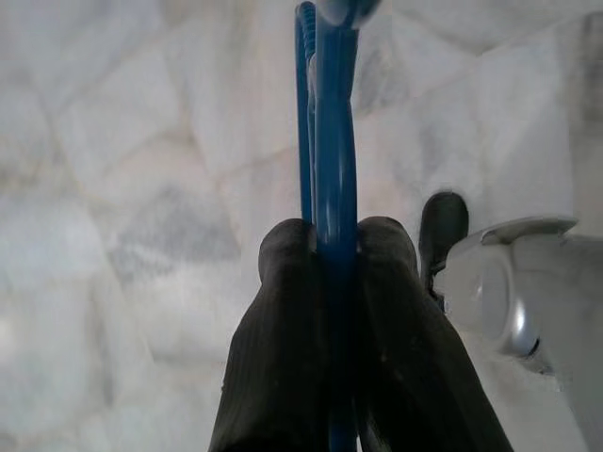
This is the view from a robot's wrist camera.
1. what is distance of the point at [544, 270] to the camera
8.6 in
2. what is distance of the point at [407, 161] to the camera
23.0 in
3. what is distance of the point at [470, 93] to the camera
22.0 in
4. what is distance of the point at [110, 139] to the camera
26.8 in
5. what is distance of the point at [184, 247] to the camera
26.7 in
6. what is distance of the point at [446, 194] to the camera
22.7 in
